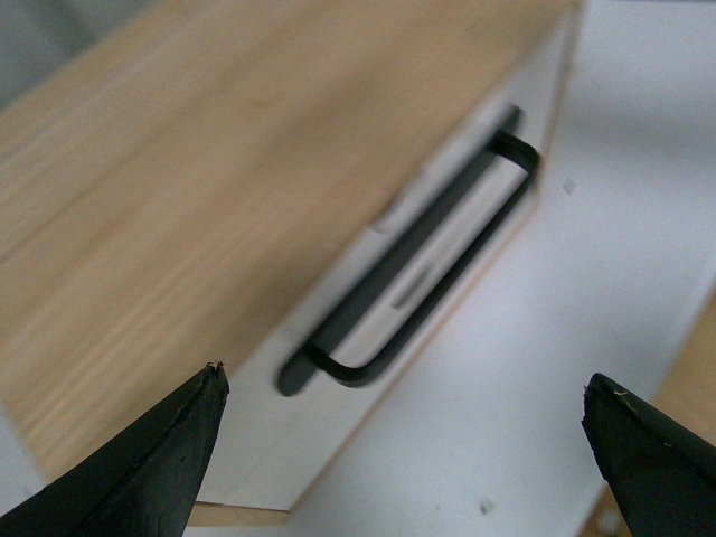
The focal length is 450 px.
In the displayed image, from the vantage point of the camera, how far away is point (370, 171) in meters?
0.191

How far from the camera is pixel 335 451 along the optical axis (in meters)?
0.327

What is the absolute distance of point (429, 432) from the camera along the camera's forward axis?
333mm

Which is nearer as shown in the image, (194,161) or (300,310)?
(300,310)

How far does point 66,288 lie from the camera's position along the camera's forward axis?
0.614ft

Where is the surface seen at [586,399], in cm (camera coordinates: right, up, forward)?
(5.2, -2.8, 10.1)

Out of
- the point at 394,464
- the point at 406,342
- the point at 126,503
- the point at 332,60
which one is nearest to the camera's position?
the point at 126,503

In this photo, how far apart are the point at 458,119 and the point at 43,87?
0.249 m

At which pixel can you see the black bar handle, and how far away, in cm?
[341,375], 20.0 cm

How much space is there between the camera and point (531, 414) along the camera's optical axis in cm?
32.8

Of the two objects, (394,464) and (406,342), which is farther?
(394,464)

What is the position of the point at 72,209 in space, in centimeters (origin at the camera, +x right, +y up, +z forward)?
(-13.6, 3.1, 21.0)

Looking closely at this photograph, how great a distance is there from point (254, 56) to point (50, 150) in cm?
12.0

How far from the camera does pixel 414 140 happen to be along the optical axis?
0.196 meters

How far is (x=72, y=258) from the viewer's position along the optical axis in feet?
0.639

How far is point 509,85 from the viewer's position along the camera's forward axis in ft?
0.727

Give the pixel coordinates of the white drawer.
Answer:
(483, 212)

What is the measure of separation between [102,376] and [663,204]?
436 mm

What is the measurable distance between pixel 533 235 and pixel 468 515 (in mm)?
235

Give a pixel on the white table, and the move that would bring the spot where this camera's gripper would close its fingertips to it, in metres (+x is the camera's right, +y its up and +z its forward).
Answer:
[582, 291], offset (0.176, 0.008, 0.264)
